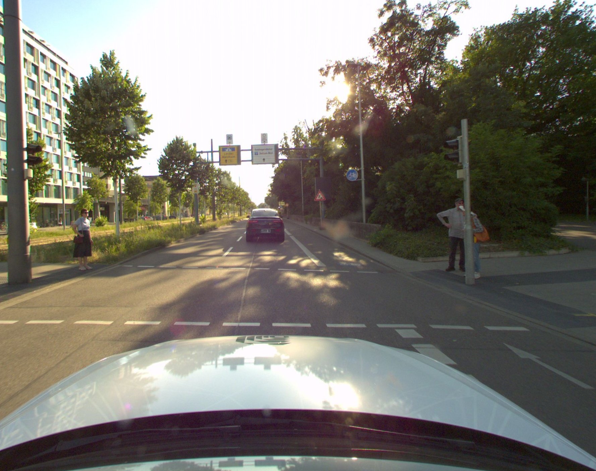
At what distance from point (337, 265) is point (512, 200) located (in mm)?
6426

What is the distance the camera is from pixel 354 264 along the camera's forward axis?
10201 mm

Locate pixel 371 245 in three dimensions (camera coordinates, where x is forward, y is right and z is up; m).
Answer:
(13.96, 2.92, -0.35)

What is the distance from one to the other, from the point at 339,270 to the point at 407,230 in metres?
5.77

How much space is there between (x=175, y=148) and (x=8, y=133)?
52.3ft

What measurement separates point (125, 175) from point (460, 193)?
1286cm

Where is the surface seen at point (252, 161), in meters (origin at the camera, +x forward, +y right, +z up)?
(27.23, -3.99, 6.27)

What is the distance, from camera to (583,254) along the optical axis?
10330mm

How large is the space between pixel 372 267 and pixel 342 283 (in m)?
2.54

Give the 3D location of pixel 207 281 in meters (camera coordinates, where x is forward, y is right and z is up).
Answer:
(7.21, -2.07, -1.03)

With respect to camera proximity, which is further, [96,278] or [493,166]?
[493,166]

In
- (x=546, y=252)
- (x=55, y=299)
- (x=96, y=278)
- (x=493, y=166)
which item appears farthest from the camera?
(x=493, y=166)

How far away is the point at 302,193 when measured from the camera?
4439 cm

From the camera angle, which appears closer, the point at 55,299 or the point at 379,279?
the point at 55,299

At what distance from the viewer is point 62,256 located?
10.4m

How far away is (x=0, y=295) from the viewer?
18.5 ft

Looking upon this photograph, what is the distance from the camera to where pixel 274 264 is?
981 centimetres

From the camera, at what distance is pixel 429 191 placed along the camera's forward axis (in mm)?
12927

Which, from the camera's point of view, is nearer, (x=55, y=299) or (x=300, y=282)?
(x=55, y=299)

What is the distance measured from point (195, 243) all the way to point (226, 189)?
26.6 meters

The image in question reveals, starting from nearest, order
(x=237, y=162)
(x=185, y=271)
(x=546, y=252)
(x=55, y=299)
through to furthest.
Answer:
(x=55, y=299)
(x=185, y=271)
(x=546, y=252)
(x=237, y=162)

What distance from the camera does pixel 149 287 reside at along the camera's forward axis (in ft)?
21.9

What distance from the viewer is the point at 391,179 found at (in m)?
13.9
